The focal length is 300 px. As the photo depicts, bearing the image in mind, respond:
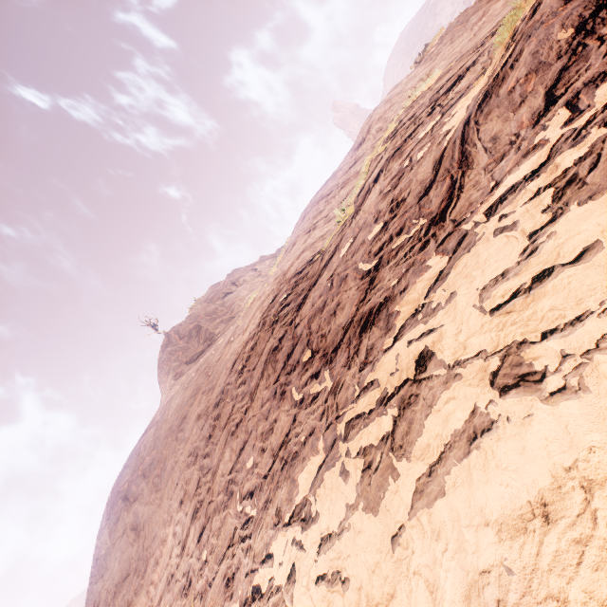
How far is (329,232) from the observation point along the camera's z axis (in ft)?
35.6

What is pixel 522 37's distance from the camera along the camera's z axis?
3.76 meters

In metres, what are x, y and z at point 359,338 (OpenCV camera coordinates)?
(0.90, 0.55, 4.82)

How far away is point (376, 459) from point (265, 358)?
637 centimetres

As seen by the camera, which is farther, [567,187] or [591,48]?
[591,48]

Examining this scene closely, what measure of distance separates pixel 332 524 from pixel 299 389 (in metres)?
3.24

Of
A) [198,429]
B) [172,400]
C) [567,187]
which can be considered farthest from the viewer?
[172,400]

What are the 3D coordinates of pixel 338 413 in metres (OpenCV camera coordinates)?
(0.49, 1.57, 4.32)

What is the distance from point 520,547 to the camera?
1.39 metres

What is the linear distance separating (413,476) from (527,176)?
2.95 meters

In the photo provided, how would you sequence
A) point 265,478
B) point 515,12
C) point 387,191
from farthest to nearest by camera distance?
point 387,191 → point 265,478 → point 515,12

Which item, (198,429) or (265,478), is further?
(198,429)

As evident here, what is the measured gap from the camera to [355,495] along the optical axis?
2.98 m

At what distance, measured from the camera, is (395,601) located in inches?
73.9

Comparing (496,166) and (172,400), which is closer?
(496,166)

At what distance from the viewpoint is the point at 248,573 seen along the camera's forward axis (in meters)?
4.95

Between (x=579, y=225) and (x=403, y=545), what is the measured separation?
249 cm

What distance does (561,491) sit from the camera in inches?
52.7

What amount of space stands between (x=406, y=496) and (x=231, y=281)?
35.1 meters

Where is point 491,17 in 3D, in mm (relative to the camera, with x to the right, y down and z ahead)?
(6780, -10298, 10930)

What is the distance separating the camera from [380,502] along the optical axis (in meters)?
2.56

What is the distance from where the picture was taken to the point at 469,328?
256 centimetres

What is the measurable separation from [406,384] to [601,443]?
1814 mm
